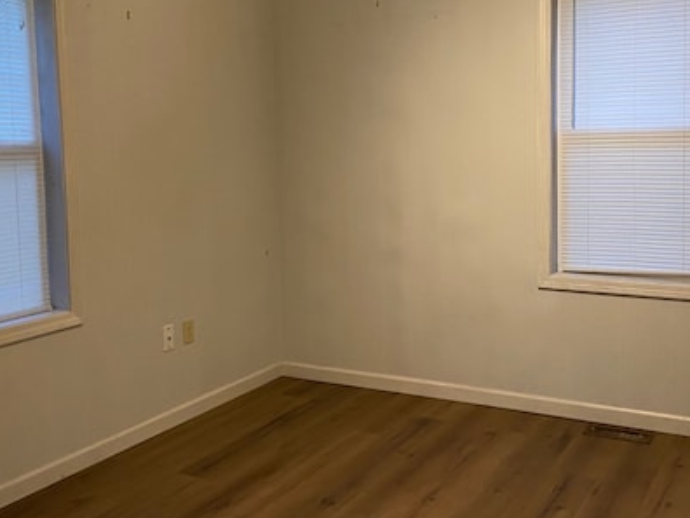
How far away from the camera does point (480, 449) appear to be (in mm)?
3658

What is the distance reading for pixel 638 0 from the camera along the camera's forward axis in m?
3.60

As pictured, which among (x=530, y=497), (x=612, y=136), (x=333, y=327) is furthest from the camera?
(x=333, y=327)

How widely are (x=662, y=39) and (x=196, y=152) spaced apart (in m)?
2.25

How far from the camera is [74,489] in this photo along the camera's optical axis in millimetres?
3415

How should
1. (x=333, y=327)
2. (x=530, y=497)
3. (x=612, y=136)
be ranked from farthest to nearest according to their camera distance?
(x=333, y=327)
(x=612, y=136)
(x=530, y=497)

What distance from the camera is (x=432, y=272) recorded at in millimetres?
4244

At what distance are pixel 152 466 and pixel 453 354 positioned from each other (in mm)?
1560

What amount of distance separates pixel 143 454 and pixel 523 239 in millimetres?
1998

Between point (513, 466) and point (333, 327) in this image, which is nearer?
point (513, 466)

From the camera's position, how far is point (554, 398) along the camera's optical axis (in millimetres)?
4001

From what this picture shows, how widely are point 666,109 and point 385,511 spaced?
2113 millimetres

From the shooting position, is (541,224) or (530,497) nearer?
(530,497)

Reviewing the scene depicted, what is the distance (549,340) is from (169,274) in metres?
1.84

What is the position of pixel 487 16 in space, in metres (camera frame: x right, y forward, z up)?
(0.69, 3.90, 1.17)

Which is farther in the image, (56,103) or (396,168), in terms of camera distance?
(396,168)

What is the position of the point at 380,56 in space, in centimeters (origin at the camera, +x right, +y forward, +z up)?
(19, 422, 105)

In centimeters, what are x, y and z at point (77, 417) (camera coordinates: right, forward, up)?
(-111, 357, -66)

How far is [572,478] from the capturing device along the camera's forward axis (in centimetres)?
332

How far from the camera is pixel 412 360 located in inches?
172

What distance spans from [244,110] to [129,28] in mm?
865

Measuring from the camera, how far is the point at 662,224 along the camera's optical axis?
12.1ft

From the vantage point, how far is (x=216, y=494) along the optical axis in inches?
131
